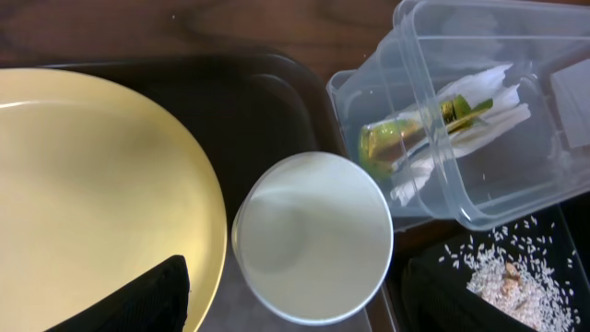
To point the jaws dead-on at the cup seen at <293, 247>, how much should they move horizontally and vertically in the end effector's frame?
left: 0.2cm; down: 6.2cm
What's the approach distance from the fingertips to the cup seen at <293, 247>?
8.2cm
